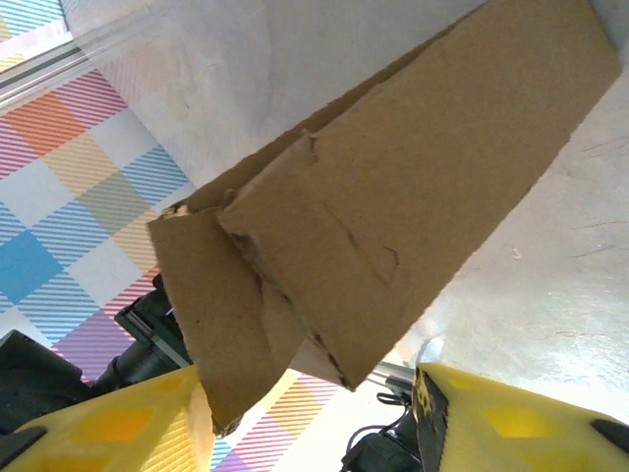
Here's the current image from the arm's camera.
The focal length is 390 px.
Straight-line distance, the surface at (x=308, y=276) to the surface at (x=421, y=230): 3.3 centimeters.
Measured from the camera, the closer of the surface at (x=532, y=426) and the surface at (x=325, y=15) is the surface at (x=532, y=426).
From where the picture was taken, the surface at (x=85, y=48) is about 61.9 centimeters away.
